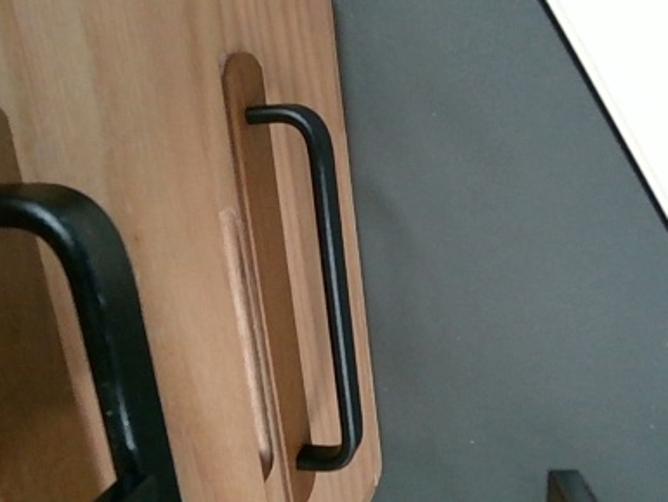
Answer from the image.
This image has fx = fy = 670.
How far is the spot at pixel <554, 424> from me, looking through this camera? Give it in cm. 41.9
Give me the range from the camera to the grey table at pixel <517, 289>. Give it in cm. 40.0
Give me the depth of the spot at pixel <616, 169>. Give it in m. 0.360
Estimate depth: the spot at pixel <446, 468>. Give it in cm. 45.5
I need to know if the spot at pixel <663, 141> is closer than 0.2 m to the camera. No
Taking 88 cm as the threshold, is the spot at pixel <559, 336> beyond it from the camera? No
